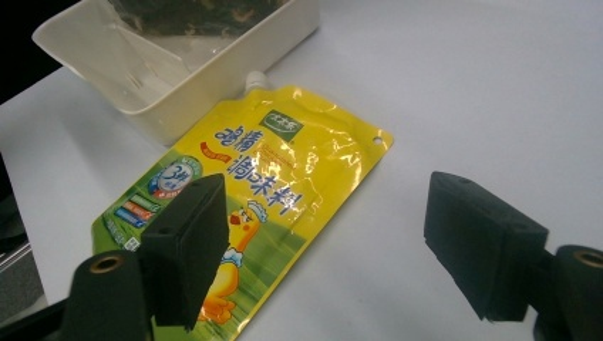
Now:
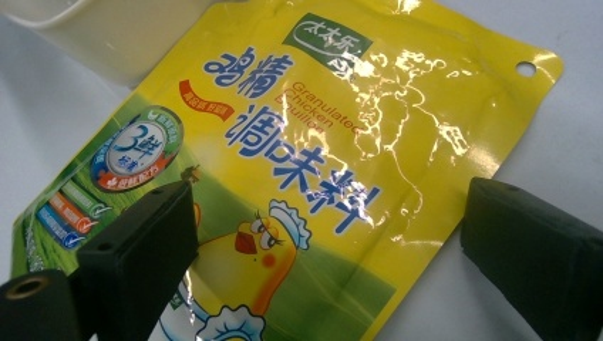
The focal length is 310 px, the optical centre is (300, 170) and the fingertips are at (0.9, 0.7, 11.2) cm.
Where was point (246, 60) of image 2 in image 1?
[238, 132]
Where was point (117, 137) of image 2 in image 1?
[163, 171]
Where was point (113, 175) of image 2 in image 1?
[162, 191]
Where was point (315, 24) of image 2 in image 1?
[275, 115]
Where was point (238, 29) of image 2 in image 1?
[234, 115]
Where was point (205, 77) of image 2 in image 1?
[215, 140]
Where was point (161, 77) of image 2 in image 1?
[189, 140]
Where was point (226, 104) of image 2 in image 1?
[227, 155]
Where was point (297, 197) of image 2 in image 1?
[261, 199]
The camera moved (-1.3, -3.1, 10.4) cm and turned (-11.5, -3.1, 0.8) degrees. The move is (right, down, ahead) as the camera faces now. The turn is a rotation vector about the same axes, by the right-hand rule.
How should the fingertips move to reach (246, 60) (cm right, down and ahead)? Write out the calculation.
In image 1: (238, 132)
Lens distortion: small
With the camera's turn undone = (238, 132) rotated by (11.5, 3.1, -0.8) degrees = (252, 68)
Shift in y = 68 - 60 = 8 px, too small to triangulate
Estimated depth: about 13.1 cm
Right of the camera = (x - centre x) * depth / focal length = (246 - 300) * 13.1 / 310 = -2.3 cm
Down from the camera = (y - centre y) * depth / focal length = (60 - 170) * 13.1 / 310 = -4.6 cm
From the fingertips = (right, down, depth) - fingertips = (-2.3, -4.6, 13.1) - (0.9, 0.7, 11.2) = (-3.2, -5.3, 1.9) cm
Between the fingers? no
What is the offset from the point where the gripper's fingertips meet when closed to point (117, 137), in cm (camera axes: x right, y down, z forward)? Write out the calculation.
In image 1: (163, 171)
Lens distortion: small
With the camera's turn undone = (163, 171) rotated by (11.5, 3.1, -0.8) degrees = (180, 110)
Shift in x = 180 - 117 = 63 px
Pixels from centre = 180 - 300 = -120 px
Depth = (focal length * move right - pixels from centre * move ahead) / shift = (310 * (-1.3) - (-120) * 10.4) / 63 = (-403 - (-1248)) / 63 = 845 / 63 = 13.4 cm
Right of the camera = (x - centre x) * depth / focal length = (117 - 300) * 13.4 / 310 = -7.9 cm
Down from the camera = (y - centre y) * depth / focal length = (137 - 170) * 13.4 / 310 = -1.4 cm
From the fingertips = (right, down, depth) - fingertips = (-7.9, -1.4, 13.4) - (0.9, 0.7, 11.2) = (-8.8, -2.1, 2.2) cm
Between the fingers? no
